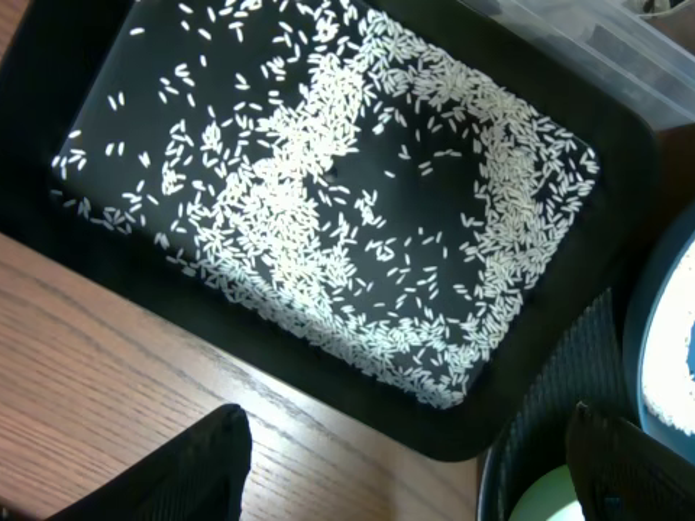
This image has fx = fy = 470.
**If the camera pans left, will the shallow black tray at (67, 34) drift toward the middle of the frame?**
yes

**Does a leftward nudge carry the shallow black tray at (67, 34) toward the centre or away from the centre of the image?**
away from the centre

